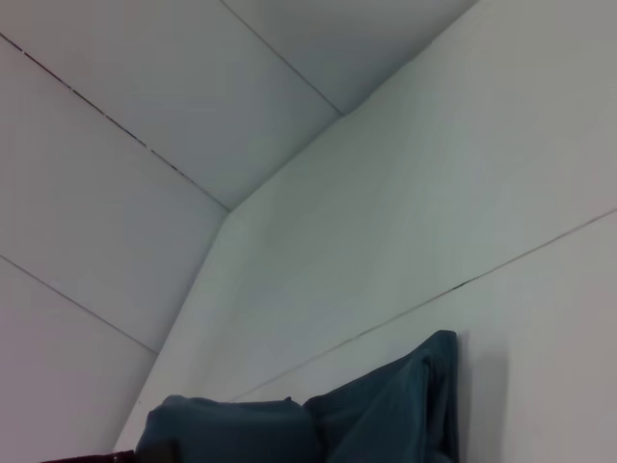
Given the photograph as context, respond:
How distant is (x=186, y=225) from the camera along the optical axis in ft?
3.86

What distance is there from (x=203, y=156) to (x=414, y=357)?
798mm

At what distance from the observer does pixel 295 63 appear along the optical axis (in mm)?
958

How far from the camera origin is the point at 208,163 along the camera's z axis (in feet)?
3.77

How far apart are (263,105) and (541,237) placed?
688mm

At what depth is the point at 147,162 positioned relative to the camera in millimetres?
1152

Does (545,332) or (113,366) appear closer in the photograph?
(545,332)

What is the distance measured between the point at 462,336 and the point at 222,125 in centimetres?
75.4

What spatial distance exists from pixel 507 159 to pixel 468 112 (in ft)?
0.47

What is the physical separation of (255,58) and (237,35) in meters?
0.05

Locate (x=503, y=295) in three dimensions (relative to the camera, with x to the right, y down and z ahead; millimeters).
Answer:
(138, 45, 427)

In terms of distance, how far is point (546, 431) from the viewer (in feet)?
1.08

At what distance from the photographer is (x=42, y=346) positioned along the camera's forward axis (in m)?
0.93

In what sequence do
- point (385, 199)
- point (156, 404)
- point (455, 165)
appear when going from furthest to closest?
1. point (156, 404)
2. point (385, 199)
3. point (455, 165)

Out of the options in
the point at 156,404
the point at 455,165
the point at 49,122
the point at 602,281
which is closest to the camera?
the point at 602,281

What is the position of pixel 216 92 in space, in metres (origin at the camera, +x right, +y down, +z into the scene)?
(-0.171, -0.250, 1.029)

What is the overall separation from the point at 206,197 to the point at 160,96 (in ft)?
0.78

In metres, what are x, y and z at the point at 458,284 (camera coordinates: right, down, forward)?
(0.118, 0.041, 0.479)

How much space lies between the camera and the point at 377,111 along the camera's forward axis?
90.1 cm

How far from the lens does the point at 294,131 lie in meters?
1.06

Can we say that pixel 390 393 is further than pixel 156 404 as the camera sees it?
No

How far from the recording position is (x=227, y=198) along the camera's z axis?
1211 millimetres

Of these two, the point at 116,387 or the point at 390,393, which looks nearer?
the point at 390,393
